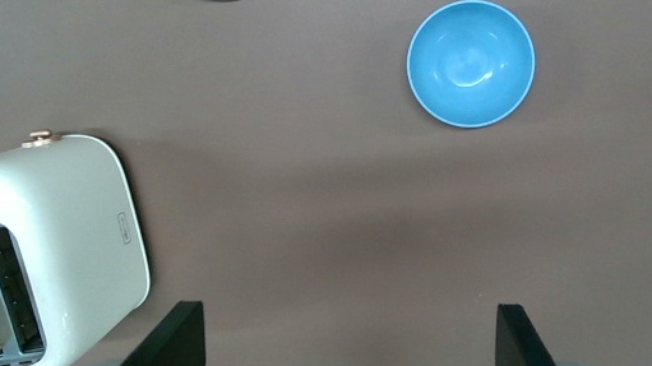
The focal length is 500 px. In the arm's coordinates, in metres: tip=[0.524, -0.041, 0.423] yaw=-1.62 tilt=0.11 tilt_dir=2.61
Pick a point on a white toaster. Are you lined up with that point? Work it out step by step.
White toaster: at (58, 249)
Spot straight below the gripper: (394, 112)
Offset right in the picture ≈ -0.316 m
Offset up in the picture ≈ -0.104 m
Picture right, in the arm's axes = (cos(yaw), sin(yaw)) = (cos(-1.62), sin(-1.62)) = (-0.049, -0.999)
Picture up, in the arm's axes = (-sin(yaw), cos(yaw)) = (0.999, -0.049)
Move = offset right × picture right + offset up × picture up = -0.316 × (-0.049, -0.999) + (-0.104) × (0.999, -0.049) = (-0.088, 0.321) m
New position = tip + move = (0.524, -0.041) + (-0.088, 0.321) = (0.436, 0.280) m
Distance to move = √((-0.088)² + 0.321²) = 0.333 m
Lined up (within 0.02 m)? 0.333 ≥ 0.02, so no
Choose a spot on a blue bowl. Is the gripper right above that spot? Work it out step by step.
Blue bowl: at (472, 58)
Spot straight below the gripper: (394, 112)
Offset right in the picture ≈ 0.090 m
Offset up in the picture ≈ 0.063 m
Picture right, in the arm's axes = (cos(yaw), sin(yaw)) = (cos(-1.62), sin(-1.62)) = (-0.049, -0.999)
Picture up, in the arm's axes = (-sin(yaw), cos(yaw)) = (0.999, -0.049)
Move = offset right × picture right + offset up × picture up = 0.090 × (-0.049, -0.999) + 0.063 × (0.999, -0.049) = (0.059, -0.093) m
New position = tip + move = (0.524, -0.041) + (0.059, -0.093) = (0.583, -0.134) m
Distance to move = √(0.059² + (-0.093)²) = 0.110 m
Lined up (within 0.02 m)? 0.110 ≥ 0.02, so no
